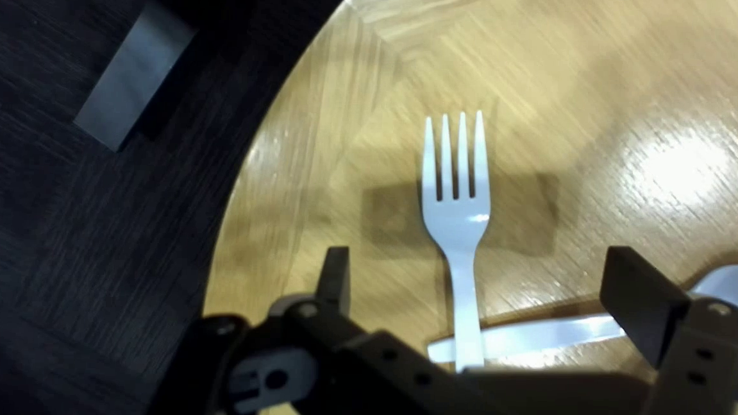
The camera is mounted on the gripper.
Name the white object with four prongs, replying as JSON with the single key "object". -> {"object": "fork"}
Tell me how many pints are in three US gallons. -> There are 24 US pints in three US gallons.
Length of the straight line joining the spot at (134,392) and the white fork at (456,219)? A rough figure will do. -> Roughly 82 centimetres.
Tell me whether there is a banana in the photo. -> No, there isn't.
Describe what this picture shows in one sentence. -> A black gripper is held over a shiny, light wooden surface with a curved edge, where a white fork lies beside another white utensil.
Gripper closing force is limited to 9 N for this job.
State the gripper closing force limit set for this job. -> 9 N
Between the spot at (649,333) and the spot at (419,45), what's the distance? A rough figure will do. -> Roughly 12 centimetres.
